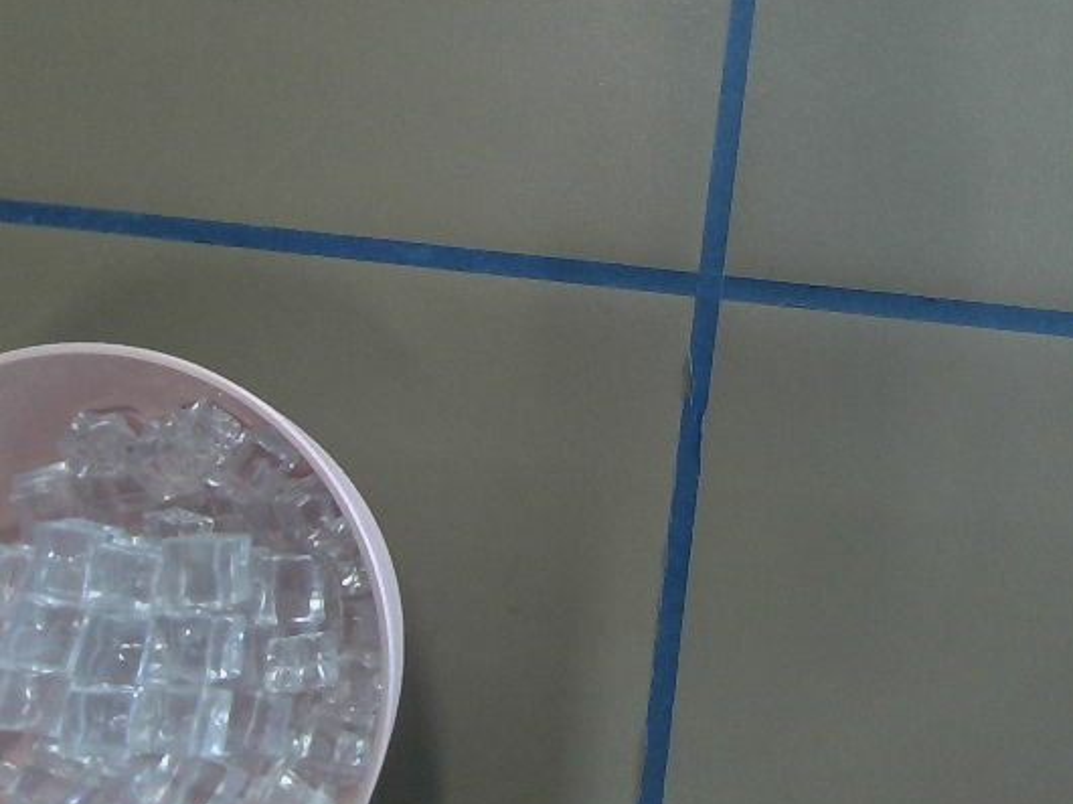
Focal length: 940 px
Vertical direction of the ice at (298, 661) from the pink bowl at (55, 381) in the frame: down
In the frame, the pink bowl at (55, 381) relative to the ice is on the left.
